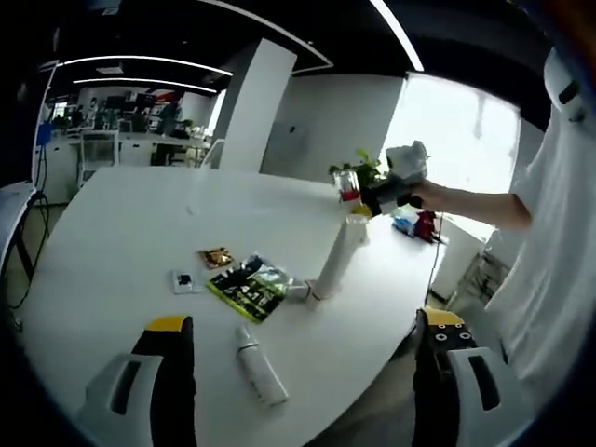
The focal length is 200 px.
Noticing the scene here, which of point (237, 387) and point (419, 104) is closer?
point (237, 387)

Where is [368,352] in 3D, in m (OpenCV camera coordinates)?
(0.110, 0.216, 0.267)

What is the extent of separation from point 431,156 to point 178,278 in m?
2.706

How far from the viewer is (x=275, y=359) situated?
8.68 inches

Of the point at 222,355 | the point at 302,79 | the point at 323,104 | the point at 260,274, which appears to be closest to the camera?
the point at 222,355

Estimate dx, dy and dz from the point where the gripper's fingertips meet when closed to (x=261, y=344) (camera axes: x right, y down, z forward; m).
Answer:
(-0.056, 0.120, 0.114)

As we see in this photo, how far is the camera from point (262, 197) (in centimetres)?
85.0

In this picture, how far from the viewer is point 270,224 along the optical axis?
2.027 ft

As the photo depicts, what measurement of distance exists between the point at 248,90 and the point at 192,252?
287.2 centimetres

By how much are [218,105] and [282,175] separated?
3.769 meters

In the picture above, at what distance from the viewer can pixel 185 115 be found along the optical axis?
182.61 inches

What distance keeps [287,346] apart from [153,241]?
0.349 m

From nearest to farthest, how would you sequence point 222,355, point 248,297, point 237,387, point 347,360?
point 237,387 < point 222,355 < point 347,360 < point 248,297

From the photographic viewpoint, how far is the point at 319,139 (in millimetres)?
3096

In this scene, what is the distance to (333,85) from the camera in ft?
9.210

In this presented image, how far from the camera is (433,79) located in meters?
1.729

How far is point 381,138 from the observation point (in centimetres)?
243.0

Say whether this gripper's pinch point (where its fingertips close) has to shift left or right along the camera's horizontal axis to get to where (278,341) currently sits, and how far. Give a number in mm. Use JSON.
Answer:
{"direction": "left", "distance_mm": 32}

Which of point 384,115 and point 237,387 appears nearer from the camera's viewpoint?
point 237,387

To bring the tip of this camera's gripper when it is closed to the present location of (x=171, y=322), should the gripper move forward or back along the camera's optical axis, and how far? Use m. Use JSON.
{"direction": "back", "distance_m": 0.047}

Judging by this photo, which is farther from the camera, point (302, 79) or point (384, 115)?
point (302, 79)

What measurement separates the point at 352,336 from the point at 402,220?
3.325ft

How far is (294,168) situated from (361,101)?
1.688 meters

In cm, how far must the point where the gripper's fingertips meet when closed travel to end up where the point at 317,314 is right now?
23.5

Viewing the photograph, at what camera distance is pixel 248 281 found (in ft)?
1.134

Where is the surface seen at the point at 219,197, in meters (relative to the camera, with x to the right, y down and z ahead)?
(-0.311, -0.096, 0.690)

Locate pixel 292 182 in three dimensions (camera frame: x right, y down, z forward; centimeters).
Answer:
(-6.9, -30.0, 140.9)
